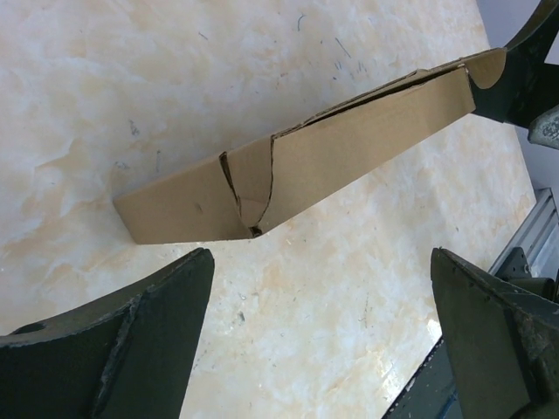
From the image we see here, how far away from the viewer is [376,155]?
0.181m

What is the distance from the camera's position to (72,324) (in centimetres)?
8.0

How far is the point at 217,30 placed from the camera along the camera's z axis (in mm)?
290

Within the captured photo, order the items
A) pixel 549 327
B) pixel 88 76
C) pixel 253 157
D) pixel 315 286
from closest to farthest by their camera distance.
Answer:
pixel 549 327
pixel 253 157
pixel 88 76
pixel 315 286

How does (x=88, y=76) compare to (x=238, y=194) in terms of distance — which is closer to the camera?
(x=238, y=194)

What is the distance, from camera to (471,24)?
0.552 m

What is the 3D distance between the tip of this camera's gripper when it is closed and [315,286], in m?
0.173

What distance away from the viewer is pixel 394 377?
1.172 ft

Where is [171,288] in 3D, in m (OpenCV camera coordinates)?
(-0.031, 0.023, 0.112)

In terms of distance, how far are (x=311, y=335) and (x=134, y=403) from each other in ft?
0.756

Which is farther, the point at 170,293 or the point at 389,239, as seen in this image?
the point at 389,239

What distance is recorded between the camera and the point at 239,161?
153 mm

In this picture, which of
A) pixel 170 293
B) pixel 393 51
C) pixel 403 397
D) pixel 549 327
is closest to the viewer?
pixel 549 327

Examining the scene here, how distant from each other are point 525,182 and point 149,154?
24.50 inches

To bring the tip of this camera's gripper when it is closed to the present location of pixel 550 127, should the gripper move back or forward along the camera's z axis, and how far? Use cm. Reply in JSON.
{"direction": "forward", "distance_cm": 2.9}

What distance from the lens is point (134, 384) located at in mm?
91

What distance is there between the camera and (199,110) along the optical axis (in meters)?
0.273

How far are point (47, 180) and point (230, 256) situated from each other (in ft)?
0.385

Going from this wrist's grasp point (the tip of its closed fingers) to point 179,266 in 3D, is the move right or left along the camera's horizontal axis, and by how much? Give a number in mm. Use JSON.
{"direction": "left", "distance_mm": 48}

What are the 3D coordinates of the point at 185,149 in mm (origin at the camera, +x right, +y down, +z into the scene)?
(-63, -41, 264)

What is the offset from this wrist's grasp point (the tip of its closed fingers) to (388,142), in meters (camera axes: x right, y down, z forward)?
(0.039, -0.053, 0.037)

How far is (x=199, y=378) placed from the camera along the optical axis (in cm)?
25.1

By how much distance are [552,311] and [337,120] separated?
0.115 meters

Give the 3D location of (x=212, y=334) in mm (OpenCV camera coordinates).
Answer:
(-44, 84, 259)

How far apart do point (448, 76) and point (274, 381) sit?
0.797ft

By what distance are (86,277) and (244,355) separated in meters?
0.117
